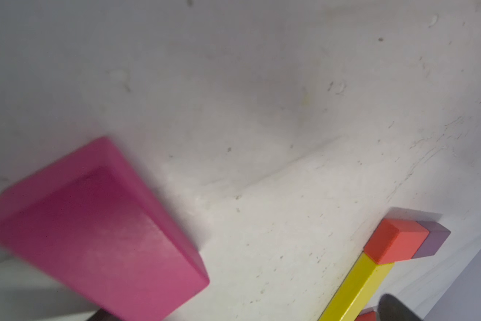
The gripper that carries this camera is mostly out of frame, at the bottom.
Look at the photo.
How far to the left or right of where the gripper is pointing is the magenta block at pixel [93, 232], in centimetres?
left: 4.1

